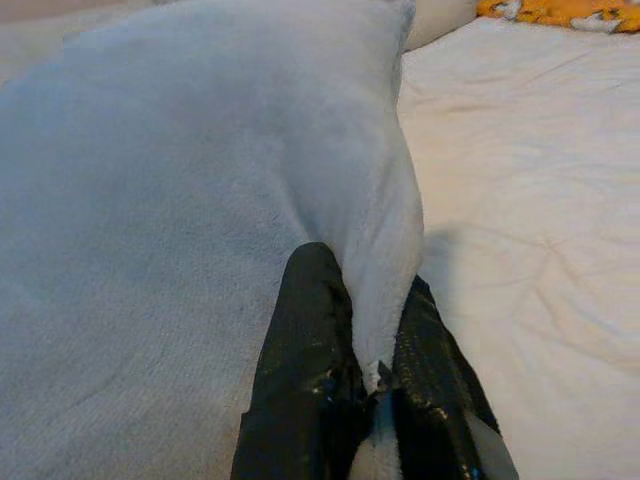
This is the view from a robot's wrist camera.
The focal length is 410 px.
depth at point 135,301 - 9.8 centimetres
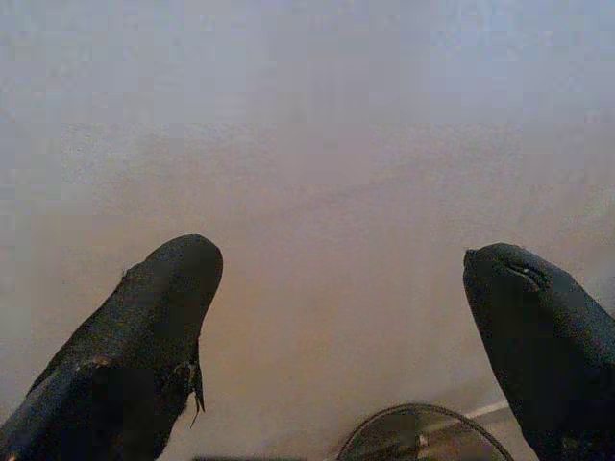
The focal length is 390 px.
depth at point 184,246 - 9.0 centimetres
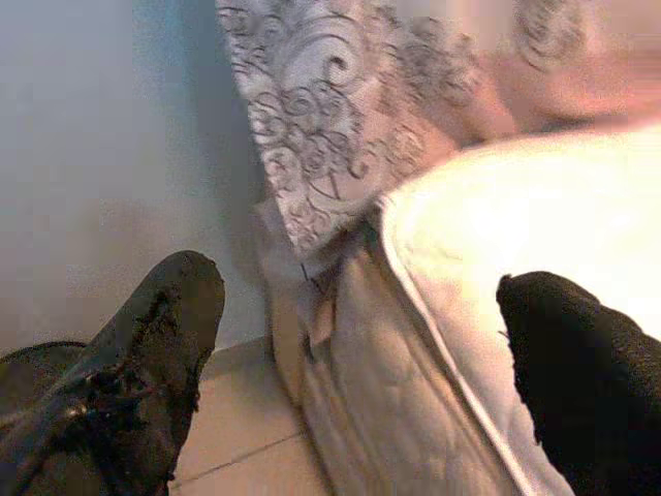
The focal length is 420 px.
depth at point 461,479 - 35.4 centimetres
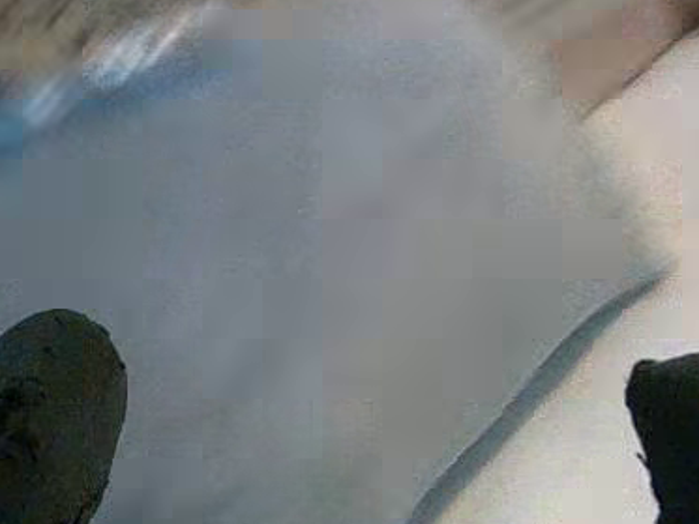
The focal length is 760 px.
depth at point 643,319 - 44.5 centimetres
